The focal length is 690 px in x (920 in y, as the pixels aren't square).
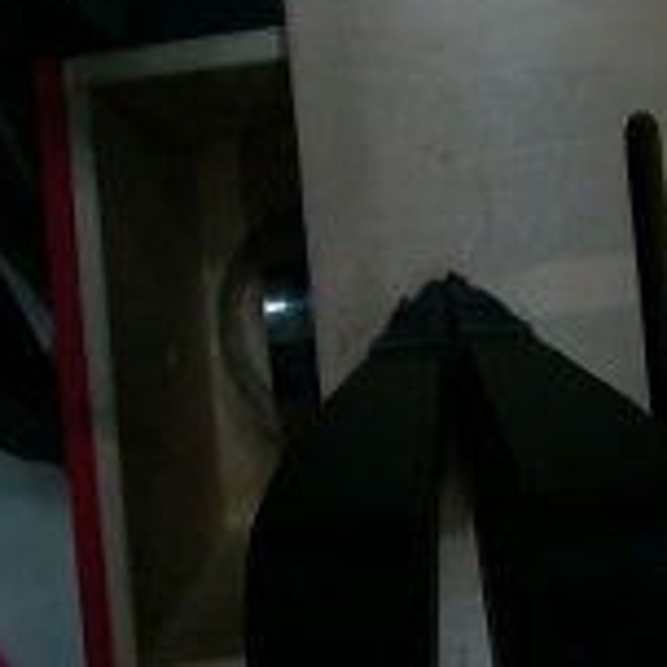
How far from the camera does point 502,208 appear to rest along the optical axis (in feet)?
0.451

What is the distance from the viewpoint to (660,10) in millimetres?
134

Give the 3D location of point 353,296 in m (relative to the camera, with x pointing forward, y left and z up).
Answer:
(0.139, -0.004, 0.006)

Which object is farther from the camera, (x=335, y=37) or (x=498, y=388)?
(x=335, y=37)

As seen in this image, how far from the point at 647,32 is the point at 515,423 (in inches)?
3.23

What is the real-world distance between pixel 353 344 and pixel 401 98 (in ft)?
0.126

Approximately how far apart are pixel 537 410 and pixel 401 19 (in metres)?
0.071

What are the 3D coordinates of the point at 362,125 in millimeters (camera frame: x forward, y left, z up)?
(137, -6, 31)

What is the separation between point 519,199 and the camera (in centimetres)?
13.7

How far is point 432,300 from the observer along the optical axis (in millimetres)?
128

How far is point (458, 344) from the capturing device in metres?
0.119

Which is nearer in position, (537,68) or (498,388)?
(498,388)

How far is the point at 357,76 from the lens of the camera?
0.446 feet

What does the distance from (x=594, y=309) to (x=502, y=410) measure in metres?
0.056

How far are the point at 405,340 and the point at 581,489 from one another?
1.69 inches

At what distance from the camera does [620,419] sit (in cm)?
8.8

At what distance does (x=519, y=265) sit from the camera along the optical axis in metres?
0.138

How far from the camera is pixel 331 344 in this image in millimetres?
140

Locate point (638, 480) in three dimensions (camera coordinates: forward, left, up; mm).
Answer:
(77, -35, -13)
